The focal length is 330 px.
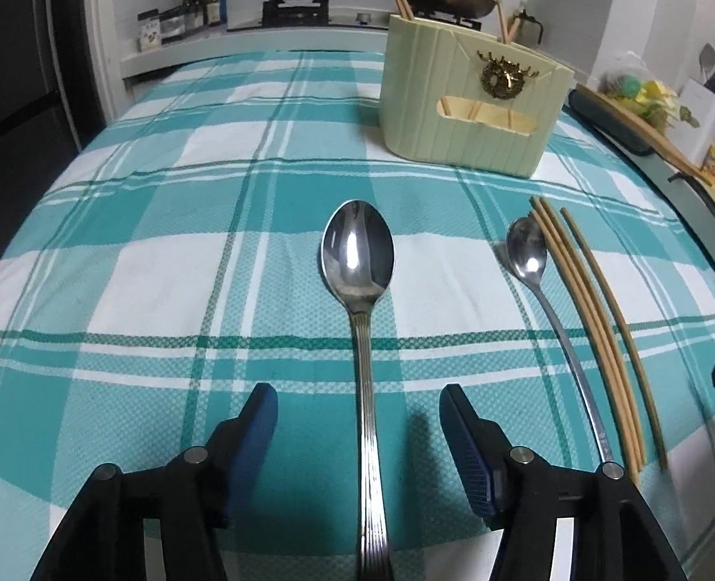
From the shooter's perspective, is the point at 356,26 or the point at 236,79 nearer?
the point at 236,79

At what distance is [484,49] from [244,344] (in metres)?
0.261

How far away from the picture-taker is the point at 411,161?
27.6 centimetres

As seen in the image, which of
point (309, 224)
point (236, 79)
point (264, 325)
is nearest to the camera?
point (264, 325)

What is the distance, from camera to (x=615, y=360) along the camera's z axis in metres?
0.155

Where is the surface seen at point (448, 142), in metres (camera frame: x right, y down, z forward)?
(0.079, -0.128, 0.258)

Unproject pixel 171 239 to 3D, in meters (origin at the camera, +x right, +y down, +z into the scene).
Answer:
(-0.121, -0.035, 0.189)

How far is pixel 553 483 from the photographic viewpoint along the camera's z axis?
6.0 centimetres

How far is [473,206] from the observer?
23.7 centimetres

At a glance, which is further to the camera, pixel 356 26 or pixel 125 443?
pixel 356 26

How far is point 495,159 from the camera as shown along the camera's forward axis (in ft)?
0.882

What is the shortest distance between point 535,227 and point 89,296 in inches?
11.36

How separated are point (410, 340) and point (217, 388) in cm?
9.4

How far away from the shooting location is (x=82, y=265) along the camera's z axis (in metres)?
0.169

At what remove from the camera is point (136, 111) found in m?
0.356

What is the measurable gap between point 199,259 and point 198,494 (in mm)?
150

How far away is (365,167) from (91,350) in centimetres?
23.4

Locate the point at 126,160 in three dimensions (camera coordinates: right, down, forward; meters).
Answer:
(-0.234, -0.135, 0.256)

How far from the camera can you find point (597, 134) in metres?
0.485

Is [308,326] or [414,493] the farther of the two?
[308,326]

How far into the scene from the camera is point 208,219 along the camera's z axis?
0.203 m

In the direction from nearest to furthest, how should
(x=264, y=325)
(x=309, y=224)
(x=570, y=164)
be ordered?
(x=264, y=325), (x=309, y=224), (x=570, y=164)

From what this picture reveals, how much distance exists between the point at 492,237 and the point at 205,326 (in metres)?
0.191
